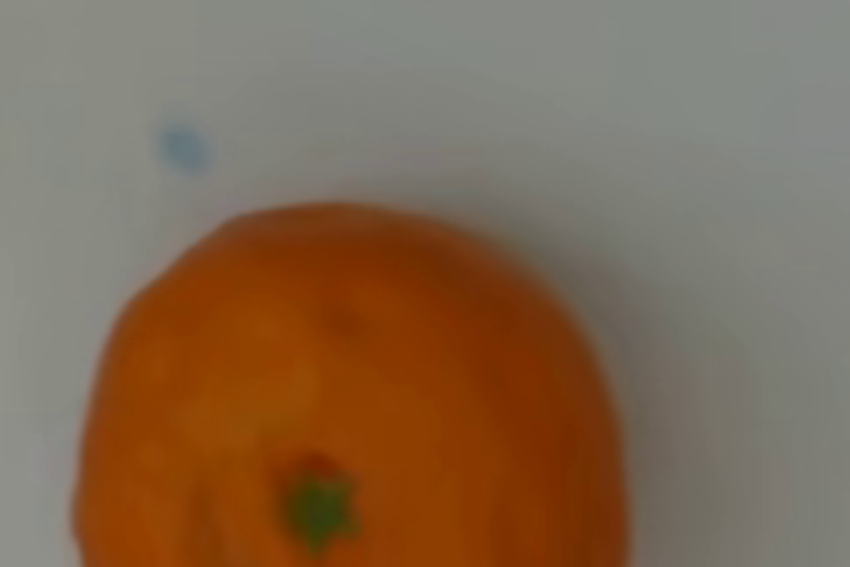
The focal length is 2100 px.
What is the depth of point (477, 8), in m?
0.315
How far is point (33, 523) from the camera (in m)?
0.313
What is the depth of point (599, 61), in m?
0.312
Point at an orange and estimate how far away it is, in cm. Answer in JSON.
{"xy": [351, 495], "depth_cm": 25.7}
